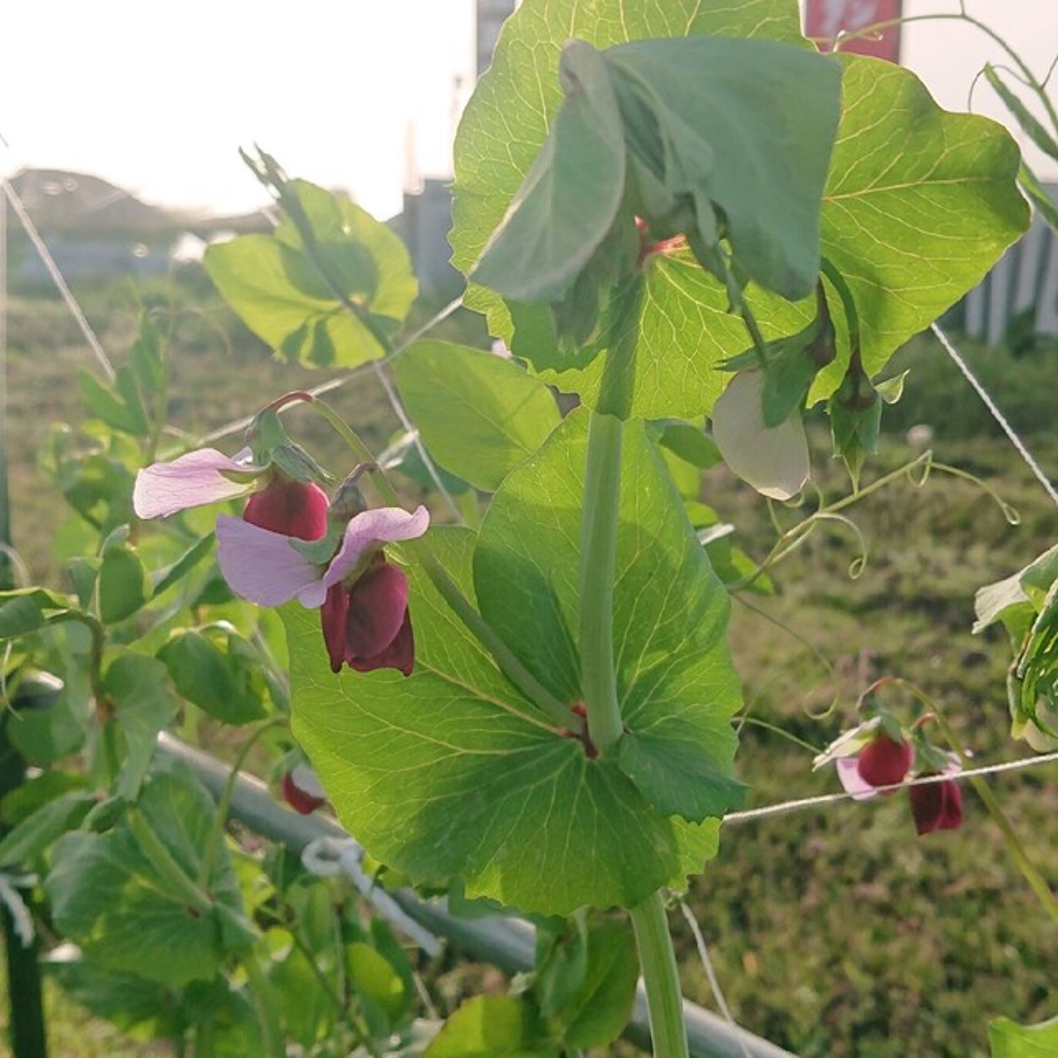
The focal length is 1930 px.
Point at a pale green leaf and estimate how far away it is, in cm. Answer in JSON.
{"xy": [473, 409], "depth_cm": 50.7}
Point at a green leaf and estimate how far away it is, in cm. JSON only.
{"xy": [475, 769], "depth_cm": 42.9}
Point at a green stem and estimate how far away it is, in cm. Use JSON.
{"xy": [600, 581], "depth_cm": 37.8}
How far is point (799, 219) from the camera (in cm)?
29.4
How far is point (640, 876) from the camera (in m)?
0.415
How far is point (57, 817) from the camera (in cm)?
59.7
